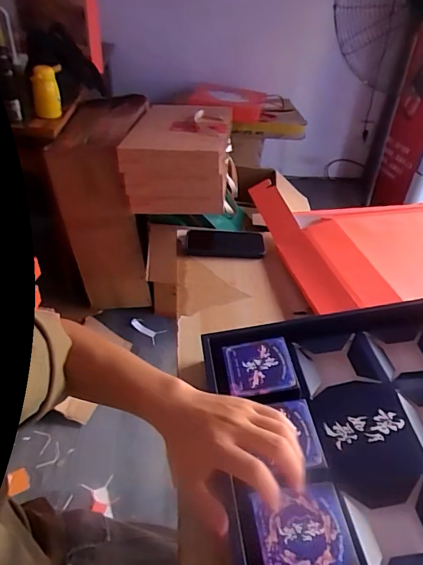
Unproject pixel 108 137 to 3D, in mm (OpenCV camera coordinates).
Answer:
(-316, -446, 1346)

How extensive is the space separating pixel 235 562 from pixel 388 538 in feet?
0.501

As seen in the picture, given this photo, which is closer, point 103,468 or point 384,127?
point 103,468

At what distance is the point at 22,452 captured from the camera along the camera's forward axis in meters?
1.259

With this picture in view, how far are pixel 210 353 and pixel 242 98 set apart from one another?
1684mm

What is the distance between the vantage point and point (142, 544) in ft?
1.927

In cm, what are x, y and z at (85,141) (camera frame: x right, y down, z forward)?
(-38.0, -42.6, 132.1)

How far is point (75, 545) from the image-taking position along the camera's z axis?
567 millimetres

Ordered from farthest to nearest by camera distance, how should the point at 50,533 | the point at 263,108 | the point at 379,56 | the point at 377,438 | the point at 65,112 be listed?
1. the point at 263,108
2. the point at 379,56
3. the point at 65,112
4. the point at 50,533
5. the point at 377,438

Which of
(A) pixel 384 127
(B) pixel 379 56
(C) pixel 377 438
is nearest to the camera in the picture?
(C) pixel 377 438

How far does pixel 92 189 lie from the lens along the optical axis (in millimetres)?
1392

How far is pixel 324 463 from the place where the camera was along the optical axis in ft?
1.503

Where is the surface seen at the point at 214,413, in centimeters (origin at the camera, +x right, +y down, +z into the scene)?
(0.3, 12.8, 42.8)

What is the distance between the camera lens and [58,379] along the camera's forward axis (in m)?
0.501

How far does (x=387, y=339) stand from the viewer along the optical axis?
1.972ft

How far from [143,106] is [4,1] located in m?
0.668

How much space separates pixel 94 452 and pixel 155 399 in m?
0.963

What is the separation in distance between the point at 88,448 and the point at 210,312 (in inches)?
32.60

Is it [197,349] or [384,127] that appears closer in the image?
[197,349]

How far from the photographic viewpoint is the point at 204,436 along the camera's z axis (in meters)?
0.401

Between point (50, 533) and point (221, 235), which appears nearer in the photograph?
point (50, 533)

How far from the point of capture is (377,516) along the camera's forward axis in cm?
44.6

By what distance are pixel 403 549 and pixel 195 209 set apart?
1094 millimetres
